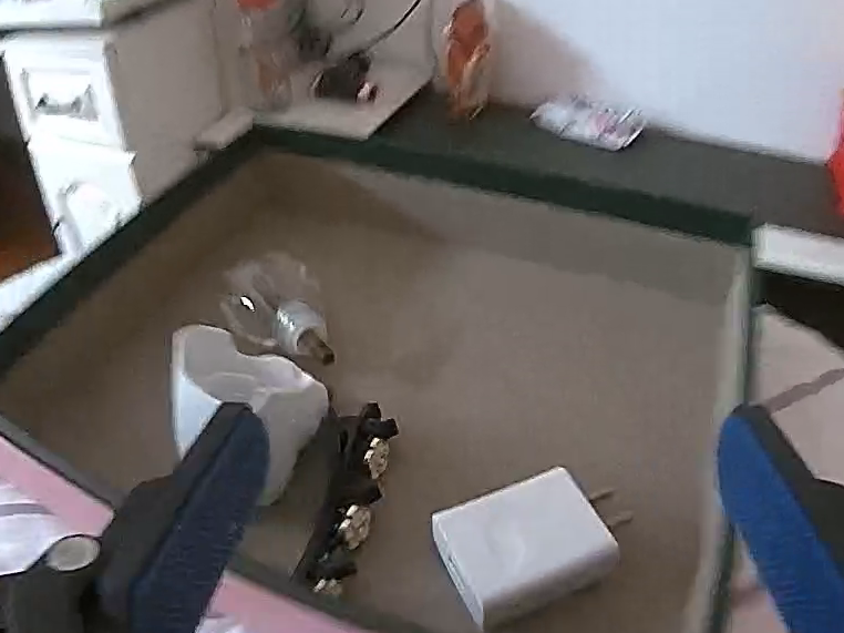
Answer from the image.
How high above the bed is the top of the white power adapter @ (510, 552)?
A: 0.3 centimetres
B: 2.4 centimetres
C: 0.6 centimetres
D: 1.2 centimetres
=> B
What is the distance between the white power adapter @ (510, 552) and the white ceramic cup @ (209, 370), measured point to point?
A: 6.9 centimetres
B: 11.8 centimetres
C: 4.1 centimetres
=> B
